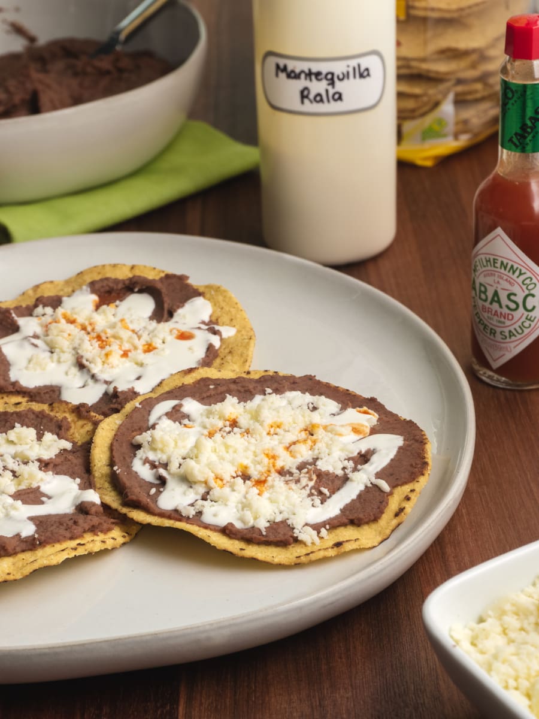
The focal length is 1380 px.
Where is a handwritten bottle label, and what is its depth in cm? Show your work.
Location: (323, 83)
Endpoints: (263, 83), (384, 82)
Size in the image = sqrt((384 - 263)^2 + (83 - 82)^2) = 121 px
Real size ≈ 5.2 cm
Depth = focal length * real size / size in the image = 1380 * 5.2 / 121 = 59.3 cm
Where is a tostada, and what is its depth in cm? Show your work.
Location: (263, 464)
Endpoints: (91, 452), (427, 475)
Size in the image = sqrt((427 - 91)^2 + (475 - 452)^2) = 337 px
Real size ≈ 11.7 cm
Depth = focal length * real size / size in the image = 1380 * 11.7 / 337 = 47.9 cm
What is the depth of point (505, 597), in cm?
41.6
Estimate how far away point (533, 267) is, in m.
0.51
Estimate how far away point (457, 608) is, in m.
0.41
